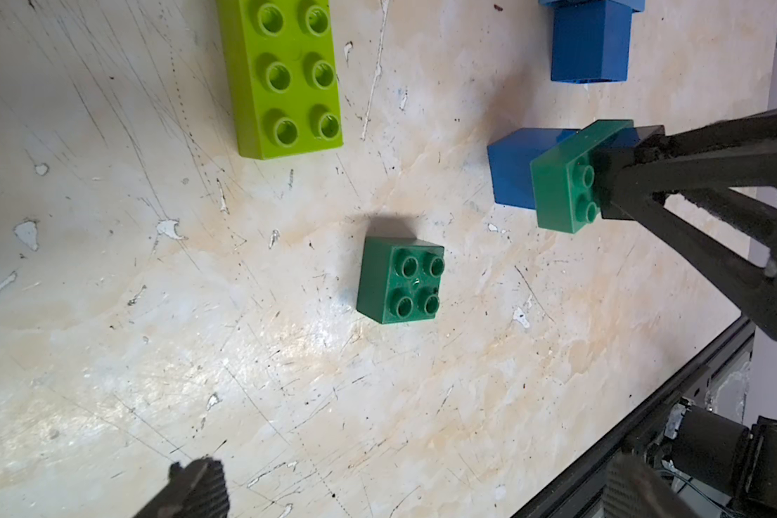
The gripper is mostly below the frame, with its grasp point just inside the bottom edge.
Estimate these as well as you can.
I need to center on the lime oblong brick at (276,41). Shift left or right? Tell me briefly.
Answer:
The answer is left.
Shift the hand to face the black rail: how much over and up or down? Use centimeters. Tell me briefly.
Answer:
Correction is 12.6 cm to the right and 25.3 cm down.
4.5 cm forward along the gripper axis — would that still leave it short of the small dark green square brick at (400,280)? Answer yes or no.
Answer:
Yes
Find the left/right offset of the small dark green square brick at (400,280) relative to the tips of the gripper. Use centimeters. Tell me briefly.
Answer:
Maybe 0.4 cm to the left.
In the gripper's frame of reference, is the lime oblong brick at (276,41) up or down from the jaws' axis, and how much? Use centimeters. Tell me briefly.
Answer:
Offset is 6.8 cm up.
